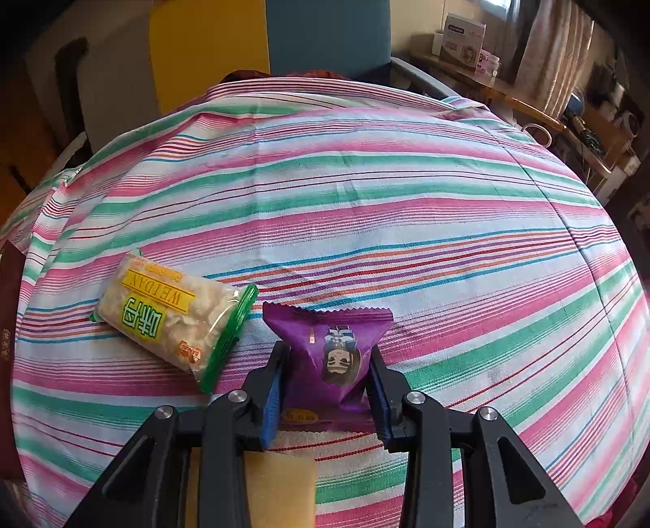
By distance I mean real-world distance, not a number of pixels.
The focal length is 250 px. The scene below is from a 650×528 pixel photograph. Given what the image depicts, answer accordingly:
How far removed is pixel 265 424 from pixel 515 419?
0.138 metres

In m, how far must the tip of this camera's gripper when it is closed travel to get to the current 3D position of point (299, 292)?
0.036

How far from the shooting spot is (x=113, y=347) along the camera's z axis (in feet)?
0.374

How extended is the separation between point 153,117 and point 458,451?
997mm

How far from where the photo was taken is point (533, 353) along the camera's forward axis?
0.116m

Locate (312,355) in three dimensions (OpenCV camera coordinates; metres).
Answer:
(-0.004, 0.026, 0.089)

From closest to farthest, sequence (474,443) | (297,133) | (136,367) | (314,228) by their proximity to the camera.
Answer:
(474,443) → (136,367) → (314,228) → (297,133)

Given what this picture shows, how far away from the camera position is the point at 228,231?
0.159 meters

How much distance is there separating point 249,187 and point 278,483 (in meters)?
0.189

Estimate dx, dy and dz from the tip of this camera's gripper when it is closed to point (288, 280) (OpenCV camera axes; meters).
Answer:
(-0.021, -0.038, 0.012)

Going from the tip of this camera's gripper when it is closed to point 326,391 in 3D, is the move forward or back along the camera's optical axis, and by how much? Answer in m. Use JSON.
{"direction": "back", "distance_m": 0.042}

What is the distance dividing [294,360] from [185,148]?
24.4 centimetres

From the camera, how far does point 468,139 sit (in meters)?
0.239

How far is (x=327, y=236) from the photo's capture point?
157mm

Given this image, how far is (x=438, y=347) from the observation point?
0.122m

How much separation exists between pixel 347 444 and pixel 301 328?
61 millimetres

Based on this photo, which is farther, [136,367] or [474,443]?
[136,367]

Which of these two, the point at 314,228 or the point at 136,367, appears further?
the point at 314,228

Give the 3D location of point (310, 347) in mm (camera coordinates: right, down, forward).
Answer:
(-5, 23, 91)

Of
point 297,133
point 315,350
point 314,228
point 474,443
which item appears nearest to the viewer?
point 474,443

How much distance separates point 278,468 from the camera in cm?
6.7

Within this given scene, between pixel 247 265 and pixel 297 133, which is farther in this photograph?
pixel 297 133

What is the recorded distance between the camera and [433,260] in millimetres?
150

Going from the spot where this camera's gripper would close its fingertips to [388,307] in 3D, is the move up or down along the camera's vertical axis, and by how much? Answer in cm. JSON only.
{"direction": "up", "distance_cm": 2.4}

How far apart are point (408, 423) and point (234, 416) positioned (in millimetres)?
55

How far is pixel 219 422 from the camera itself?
0.204ft

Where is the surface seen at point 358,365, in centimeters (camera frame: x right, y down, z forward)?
(1.3, 3.1, 9.0)
